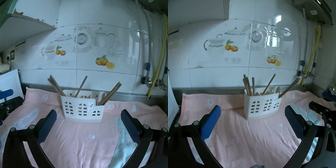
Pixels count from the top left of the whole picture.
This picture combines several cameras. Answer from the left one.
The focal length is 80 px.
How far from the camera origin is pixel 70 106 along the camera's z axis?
1.097ft

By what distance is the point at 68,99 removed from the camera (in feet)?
1.043

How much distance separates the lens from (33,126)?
6.3cm

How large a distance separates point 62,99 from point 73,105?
0.183ft

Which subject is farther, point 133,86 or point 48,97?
point 48,97

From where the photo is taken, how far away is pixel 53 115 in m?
0.098

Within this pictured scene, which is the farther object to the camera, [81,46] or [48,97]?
[48,97]

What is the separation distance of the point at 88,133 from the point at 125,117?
0.273 metres

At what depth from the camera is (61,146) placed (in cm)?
22.8

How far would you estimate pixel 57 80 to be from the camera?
47.1cm

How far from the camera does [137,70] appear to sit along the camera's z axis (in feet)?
1.164

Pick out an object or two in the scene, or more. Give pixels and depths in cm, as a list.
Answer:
- caddy (82, 110): 33.0 cm

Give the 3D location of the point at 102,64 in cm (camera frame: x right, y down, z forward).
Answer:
(9.2, -9.8, 38.8)

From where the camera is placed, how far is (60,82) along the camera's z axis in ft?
1.547

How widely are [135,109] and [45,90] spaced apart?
1.895ft

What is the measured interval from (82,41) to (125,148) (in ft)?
1.702

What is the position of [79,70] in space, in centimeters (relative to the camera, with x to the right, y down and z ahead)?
(-2.5, -7.2, 42.3)
